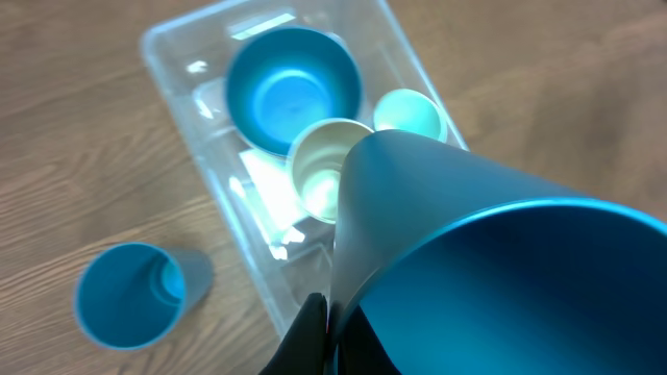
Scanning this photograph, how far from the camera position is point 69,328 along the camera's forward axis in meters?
0.429

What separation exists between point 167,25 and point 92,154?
0.224 meters

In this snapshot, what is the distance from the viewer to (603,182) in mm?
553

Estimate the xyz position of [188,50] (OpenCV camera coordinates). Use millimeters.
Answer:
(-172, -161, 392)

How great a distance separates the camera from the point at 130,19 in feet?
1.630

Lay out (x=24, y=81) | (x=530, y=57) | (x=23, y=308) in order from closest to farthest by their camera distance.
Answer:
(x=23, y=308)
(x=24, y=81)
(x=530, y=57)

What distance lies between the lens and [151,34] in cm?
35.9

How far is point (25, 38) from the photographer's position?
0.475 m

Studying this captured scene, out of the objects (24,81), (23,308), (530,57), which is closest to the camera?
(23,308)

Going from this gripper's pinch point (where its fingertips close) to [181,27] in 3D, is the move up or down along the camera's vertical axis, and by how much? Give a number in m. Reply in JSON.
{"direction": "up", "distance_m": 0.210}

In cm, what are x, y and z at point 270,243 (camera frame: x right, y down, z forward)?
(-9.0, 7.6, 47.3)

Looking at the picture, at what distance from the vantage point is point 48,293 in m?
0.432

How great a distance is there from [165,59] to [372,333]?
0.403 m

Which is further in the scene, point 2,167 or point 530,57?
point 530,57

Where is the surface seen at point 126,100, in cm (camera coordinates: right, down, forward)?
(-29.8, -12.6, 47.9)

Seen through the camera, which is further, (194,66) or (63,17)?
(63,17)

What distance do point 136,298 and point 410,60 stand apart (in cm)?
41.7

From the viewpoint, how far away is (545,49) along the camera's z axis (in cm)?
57.7

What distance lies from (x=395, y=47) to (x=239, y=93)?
20.3 cm

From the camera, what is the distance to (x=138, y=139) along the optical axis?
47.4 centimetres

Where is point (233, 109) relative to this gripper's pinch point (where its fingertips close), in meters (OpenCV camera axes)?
(-0.123, -0.130, 0.318)

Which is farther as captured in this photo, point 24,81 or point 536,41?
point 536,41

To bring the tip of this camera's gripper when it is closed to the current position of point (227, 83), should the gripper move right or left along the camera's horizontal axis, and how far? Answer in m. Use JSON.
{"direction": "left", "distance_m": 0.127}

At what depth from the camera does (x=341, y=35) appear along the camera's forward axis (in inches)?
20.35

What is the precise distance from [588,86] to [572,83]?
30 millimetres

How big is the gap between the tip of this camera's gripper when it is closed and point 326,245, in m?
0.388

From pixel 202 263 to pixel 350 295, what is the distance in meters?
0.381
